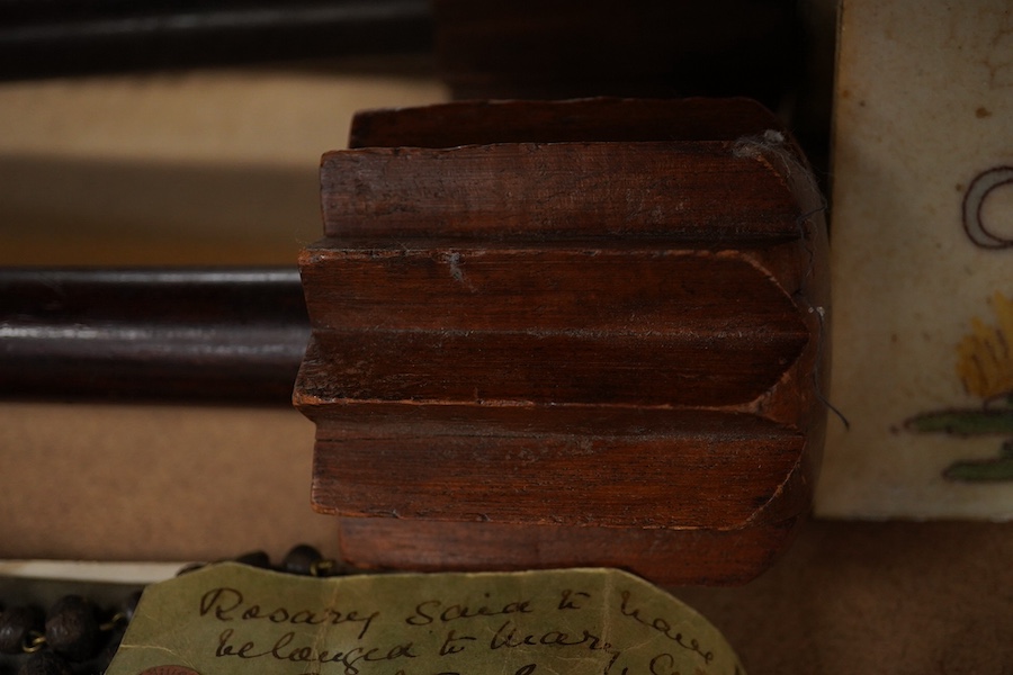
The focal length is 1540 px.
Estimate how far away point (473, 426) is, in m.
0.176
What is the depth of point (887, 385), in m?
0.207
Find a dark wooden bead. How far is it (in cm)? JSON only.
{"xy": [73, 628], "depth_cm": 19.5}
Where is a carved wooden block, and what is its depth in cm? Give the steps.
Pixel: (565, 338)
Edges: (313, 342), (822, 333)
Span in the image = √((822 - 313)² + (342 - 333)²) = 509 px
Actual span ≈ 5.7 cm
Depth = focal length · actual span / span in the image = 1540 · 5.7 / 509 = 17.2 cm
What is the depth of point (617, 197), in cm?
17.3
